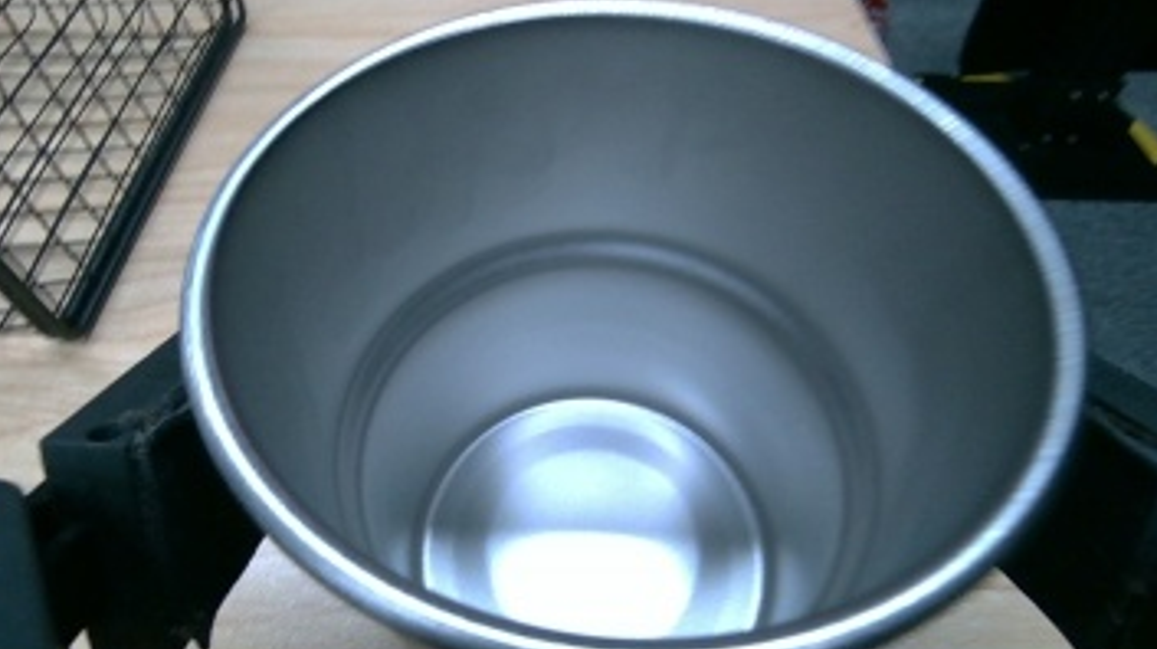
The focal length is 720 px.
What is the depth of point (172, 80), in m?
0.23
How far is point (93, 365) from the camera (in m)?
0.16
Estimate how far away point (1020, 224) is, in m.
0.07
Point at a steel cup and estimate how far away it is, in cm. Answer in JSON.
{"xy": [621, 355], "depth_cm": 11.6}
